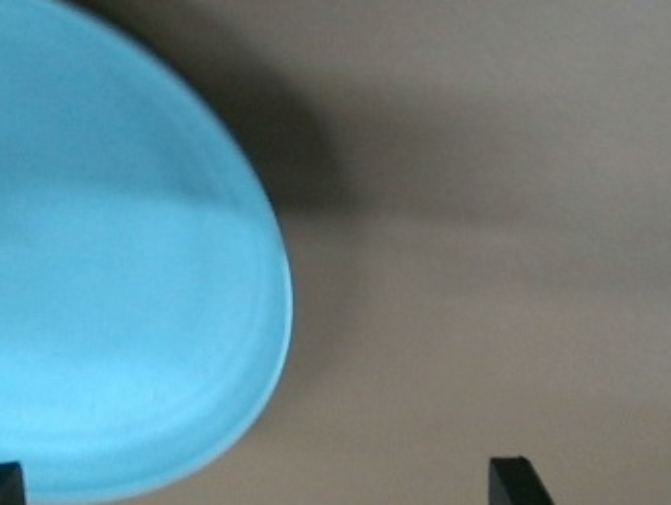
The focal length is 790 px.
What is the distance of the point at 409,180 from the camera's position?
23.9 cm

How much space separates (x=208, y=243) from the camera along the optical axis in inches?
9.59

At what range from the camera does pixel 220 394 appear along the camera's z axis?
27.5cm

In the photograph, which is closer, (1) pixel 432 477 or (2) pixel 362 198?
(2) pixel 362 198

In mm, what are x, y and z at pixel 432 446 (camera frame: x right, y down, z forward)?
(37, 73, 309)

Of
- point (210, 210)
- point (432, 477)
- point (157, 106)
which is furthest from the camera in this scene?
point (432, 477)

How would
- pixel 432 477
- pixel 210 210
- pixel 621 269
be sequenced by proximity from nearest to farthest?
pixel 210 210 → pixel 621 269 → pixel 432 477

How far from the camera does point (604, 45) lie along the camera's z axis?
21.2 cm

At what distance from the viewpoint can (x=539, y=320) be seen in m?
0.27

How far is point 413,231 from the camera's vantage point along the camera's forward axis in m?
0.25

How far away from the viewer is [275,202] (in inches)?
9.67

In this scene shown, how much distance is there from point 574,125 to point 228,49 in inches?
3.99

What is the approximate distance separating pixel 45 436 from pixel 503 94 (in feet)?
0.68

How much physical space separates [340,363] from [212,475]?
0.08 metres

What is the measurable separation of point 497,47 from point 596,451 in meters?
0.17

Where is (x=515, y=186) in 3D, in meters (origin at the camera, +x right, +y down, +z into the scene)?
(0.054, -0.020, 0.239)

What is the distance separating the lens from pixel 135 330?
10.52 inches

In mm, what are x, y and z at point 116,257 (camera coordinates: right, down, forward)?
(-70, 1, 250)

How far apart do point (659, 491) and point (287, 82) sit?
0.729ft

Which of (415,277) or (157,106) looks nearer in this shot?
(157,106)

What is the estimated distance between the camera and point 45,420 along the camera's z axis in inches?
11.51

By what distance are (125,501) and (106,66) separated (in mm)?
200

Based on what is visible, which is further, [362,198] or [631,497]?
[631,497]
